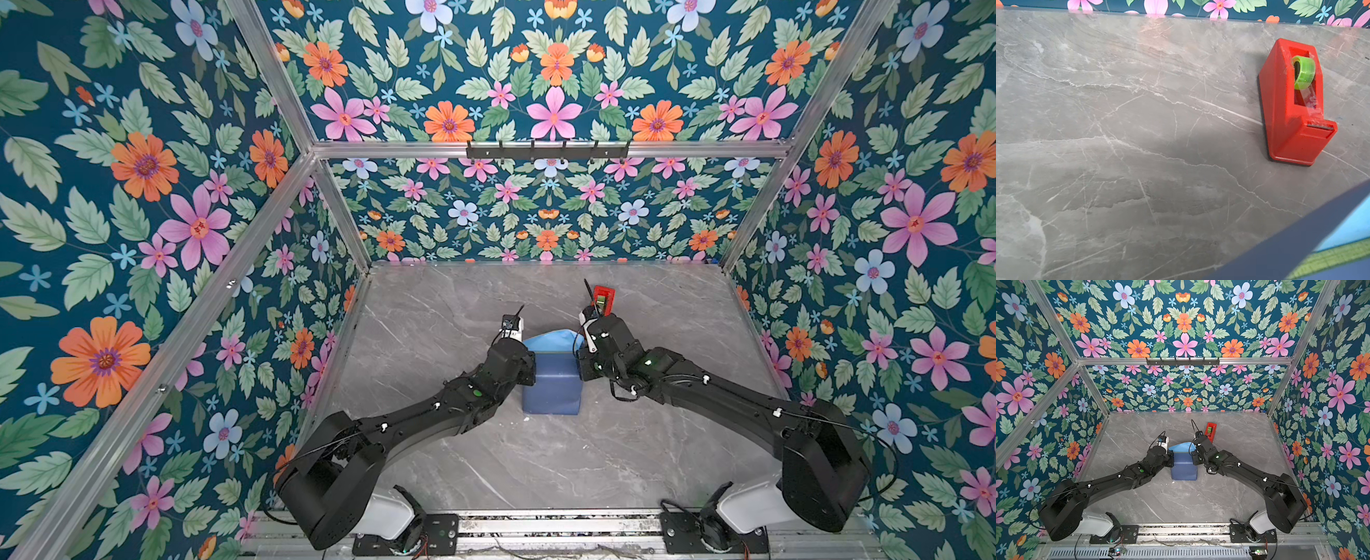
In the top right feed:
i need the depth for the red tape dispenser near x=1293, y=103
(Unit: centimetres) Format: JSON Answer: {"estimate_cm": 28}
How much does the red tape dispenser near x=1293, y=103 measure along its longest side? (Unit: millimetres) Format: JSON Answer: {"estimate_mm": 164}
